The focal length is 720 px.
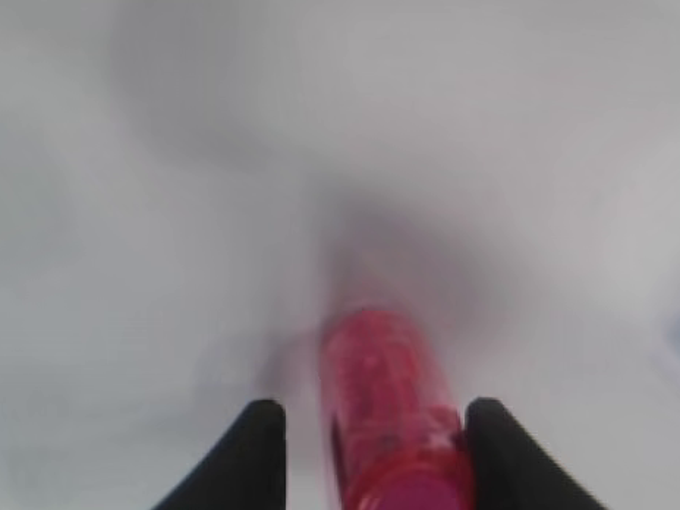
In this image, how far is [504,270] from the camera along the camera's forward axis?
0.410 ft

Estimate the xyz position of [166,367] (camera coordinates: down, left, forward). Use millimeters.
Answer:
(19, 29, 123)

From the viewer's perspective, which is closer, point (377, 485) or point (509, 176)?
point (377, 485)

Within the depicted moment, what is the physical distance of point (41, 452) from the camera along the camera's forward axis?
0.415 feet

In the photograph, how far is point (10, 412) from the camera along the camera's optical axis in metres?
0.12

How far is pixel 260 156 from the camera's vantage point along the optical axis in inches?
4.37

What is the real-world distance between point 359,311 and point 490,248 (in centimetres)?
2.5

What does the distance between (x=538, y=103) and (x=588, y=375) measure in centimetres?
5.5

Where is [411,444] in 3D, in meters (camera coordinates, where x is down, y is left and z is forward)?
(0.025, -0.009, 0.096)

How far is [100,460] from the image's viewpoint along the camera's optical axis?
5.07 inches

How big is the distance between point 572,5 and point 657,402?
0.08m

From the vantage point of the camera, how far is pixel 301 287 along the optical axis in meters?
0.12

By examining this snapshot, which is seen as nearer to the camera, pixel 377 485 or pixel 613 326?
pixel 377 485

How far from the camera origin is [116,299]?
0.12 metres

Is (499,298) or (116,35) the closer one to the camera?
(116,35)

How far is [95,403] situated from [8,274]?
2.7 centimetres

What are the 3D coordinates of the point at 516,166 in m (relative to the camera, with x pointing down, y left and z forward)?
(-0.015, -0.029, 0.117)

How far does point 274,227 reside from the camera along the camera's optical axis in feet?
0.38

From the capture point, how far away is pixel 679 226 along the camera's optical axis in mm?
126

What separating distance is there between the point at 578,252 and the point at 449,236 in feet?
0.08

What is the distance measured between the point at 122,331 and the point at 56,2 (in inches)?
2.00
